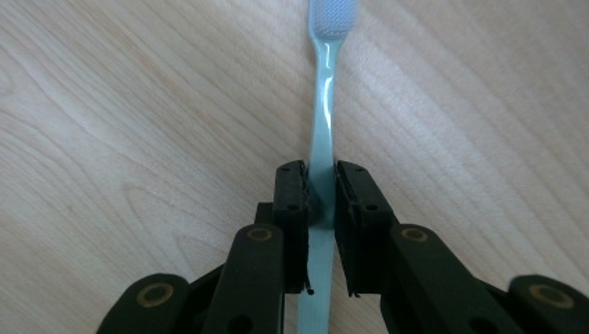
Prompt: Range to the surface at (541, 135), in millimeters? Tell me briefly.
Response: In camera coordinates, the surface at (541, 135) has a depth of 109 mm.

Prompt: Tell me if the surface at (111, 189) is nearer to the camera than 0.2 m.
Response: Yes

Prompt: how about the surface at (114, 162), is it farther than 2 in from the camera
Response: Yes

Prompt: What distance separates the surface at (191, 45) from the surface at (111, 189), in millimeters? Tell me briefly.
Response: Measured point to point, the surface at (191, 45) and the surface at (111, 189) are 64 mm apart.

